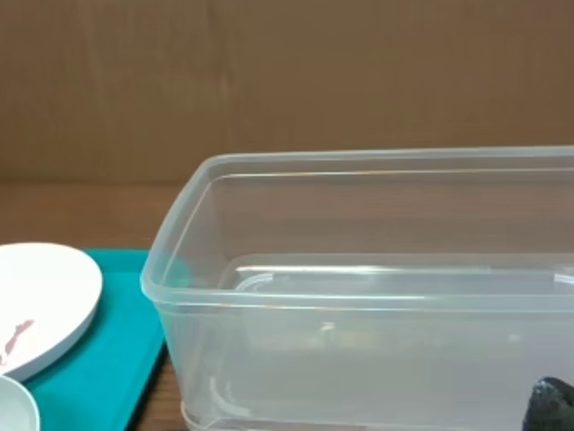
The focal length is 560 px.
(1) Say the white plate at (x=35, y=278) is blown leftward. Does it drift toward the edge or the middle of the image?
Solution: the edge
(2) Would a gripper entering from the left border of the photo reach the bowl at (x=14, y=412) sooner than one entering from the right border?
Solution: yes
